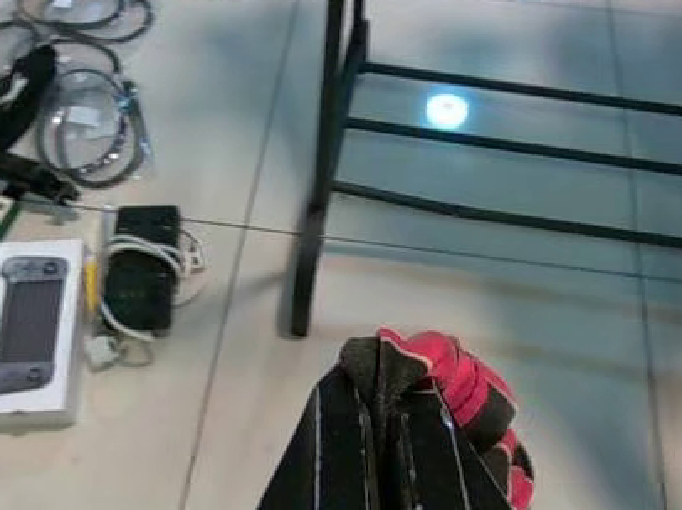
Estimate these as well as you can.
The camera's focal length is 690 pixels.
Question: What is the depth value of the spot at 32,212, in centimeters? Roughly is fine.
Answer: 101 cm

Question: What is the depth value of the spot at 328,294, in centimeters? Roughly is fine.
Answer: 97 cm

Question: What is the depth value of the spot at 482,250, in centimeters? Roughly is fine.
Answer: 101 cm

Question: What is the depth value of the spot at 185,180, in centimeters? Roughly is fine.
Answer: 106 cm

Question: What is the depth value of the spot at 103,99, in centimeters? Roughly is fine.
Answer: 112 cm

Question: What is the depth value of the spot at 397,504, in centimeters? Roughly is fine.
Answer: 8 cm

